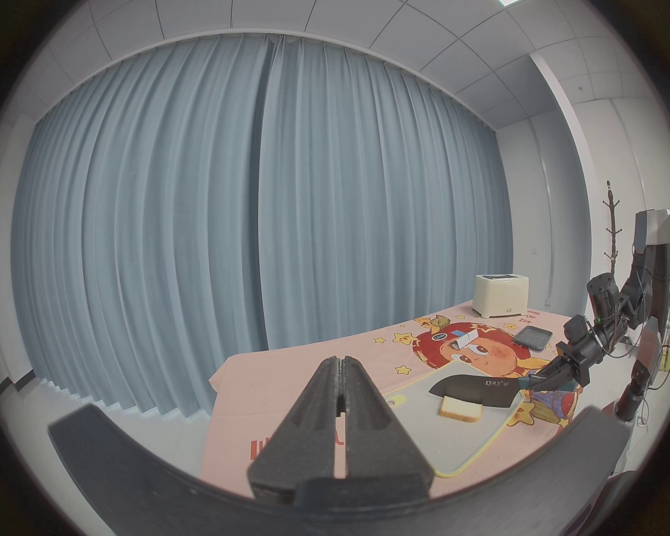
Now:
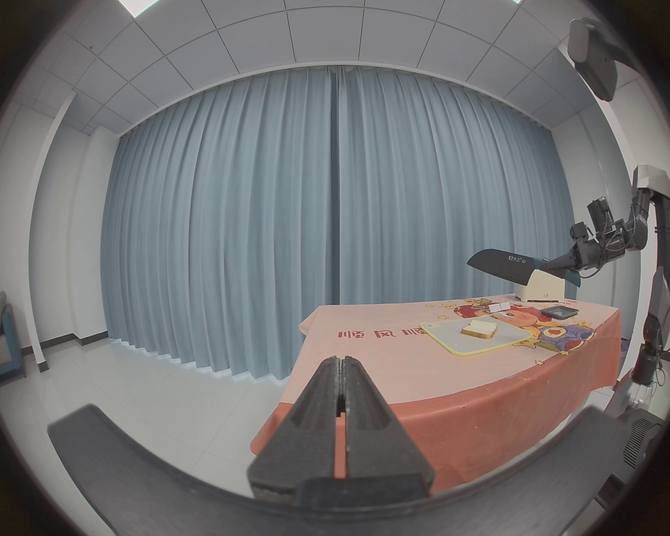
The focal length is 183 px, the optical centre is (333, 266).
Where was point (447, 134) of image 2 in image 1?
[394, 123]
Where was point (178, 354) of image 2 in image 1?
[100, 396]
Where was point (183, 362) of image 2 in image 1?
[107, 405]
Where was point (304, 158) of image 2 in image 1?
[217, 139]
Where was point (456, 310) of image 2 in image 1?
[416, 347]
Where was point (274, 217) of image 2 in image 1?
[175, 218]
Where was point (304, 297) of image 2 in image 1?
[220, 322]
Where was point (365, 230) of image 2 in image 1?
[292, 232]
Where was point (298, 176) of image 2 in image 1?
[207, 162]
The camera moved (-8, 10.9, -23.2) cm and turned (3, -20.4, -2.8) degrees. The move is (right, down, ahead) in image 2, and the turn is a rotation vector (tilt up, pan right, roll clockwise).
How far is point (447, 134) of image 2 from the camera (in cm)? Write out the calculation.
In image 1: (394, 123)
Lens distortion: too large to triangulate
Depth by eye ≈ 119.5 cm
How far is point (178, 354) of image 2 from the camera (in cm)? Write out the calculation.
In image 1: (100, 396)
Lens distortion: too large to triangulate
Depth by eye ≈ 123.7 cm
